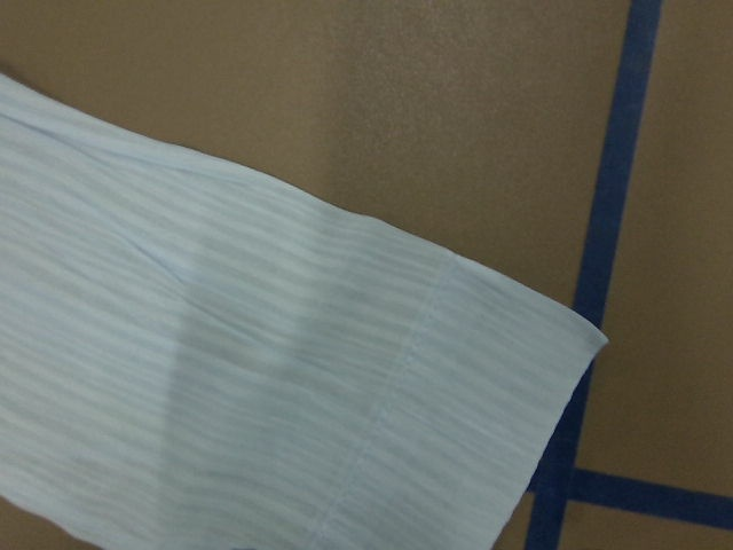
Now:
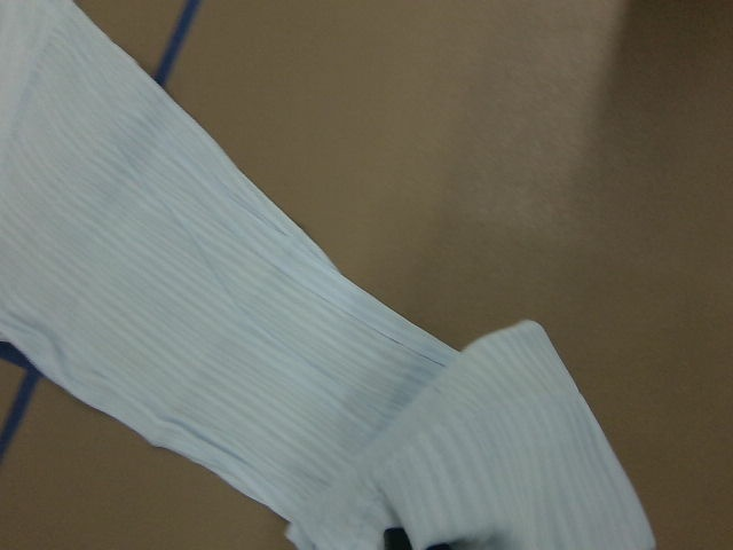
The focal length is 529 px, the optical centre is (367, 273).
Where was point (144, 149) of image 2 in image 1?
out of view
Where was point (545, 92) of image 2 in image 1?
out of view
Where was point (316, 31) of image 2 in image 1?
out of view
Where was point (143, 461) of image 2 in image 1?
out of view
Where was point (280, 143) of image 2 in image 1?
out of view
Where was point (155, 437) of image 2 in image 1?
out of view
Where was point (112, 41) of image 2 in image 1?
out of view
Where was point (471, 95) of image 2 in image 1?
out of view
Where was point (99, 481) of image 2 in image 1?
out of view
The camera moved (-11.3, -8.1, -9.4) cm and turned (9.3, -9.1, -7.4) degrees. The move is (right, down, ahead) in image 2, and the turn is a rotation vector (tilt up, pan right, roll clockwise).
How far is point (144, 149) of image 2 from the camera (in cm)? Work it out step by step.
Same point in image 1: out of view, so can't triangulate
Depth by eye ≈ 33.1 cm
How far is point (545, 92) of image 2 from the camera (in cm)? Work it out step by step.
Same point in image 1: out of view, so can't triangulate
Depth by eye ≈ 30.4 cm
